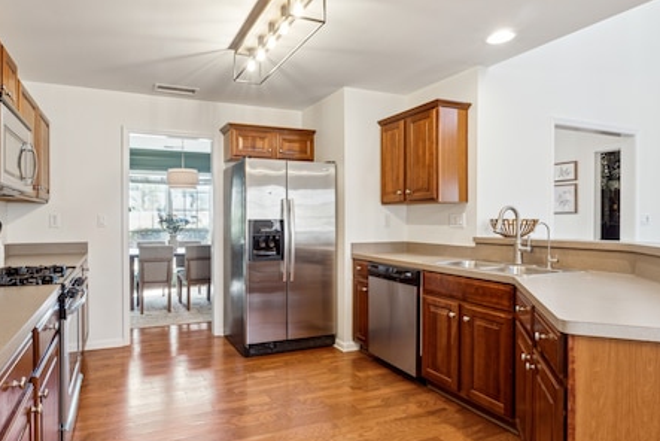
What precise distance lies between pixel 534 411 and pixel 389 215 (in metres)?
2.42

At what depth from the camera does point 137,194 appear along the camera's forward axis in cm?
726

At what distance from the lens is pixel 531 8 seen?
256cm

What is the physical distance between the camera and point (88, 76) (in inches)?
128

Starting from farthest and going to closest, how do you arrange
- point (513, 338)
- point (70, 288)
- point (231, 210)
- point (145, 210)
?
point (145, 210) > point (231, 210) > point (513, 338) > point (70, 288)

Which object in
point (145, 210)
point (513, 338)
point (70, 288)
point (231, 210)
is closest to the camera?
point (70, 288)

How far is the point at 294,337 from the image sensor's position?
3690 millimetres

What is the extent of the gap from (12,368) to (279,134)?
132 inches

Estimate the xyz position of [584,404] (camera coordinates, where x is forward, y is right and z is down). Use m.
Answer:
(1.43, 0.82, 0.61)

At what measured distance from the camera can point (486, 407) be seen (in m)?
2.51

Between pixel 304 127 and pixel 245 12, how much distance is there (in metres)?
2.16

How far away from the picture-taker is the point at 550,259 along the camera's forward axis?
115 inches

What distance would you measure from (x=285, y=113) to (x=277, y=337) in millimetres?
2431

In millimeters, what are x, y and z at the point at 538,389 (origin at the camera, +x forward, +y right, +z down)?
(1786, 852, 708)

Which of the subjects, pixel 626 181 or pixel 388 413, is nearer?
pixel 388 413

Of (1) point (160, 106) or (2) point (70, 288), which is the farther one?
(1) point (160, 106)

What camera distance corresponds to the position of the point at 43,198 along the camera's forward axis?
3018 mm

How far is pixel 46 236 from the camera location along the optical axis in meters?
3.33

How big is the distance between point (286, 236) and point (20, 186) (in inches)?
82.0

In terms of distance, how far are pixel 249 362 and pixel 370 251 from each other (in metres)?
1.51

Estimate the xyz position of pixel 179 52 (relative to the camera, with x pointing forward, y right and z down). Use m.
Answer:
(2.89, -1.11, -1.22)

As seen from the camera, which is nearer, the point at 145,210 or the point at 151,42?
the point at 151,42

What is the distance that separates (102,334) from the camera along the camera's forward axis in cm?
351
